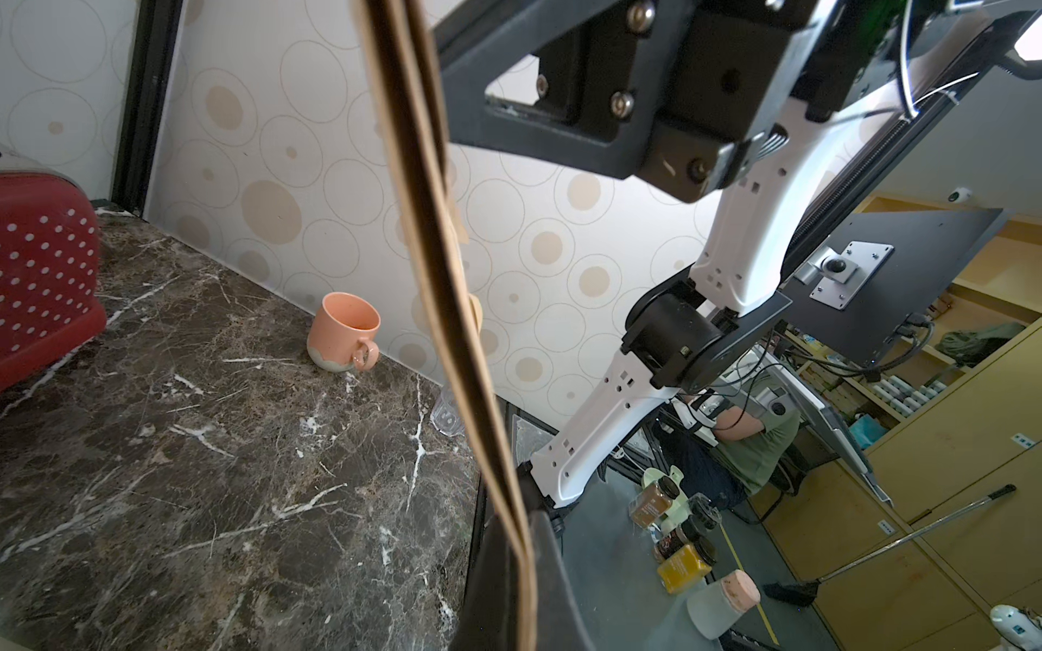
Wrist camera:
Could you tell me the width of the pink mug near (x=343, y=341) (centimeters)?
10.2 cm

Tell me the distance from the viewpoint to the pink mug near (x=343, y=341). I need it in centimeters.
55.0 cm

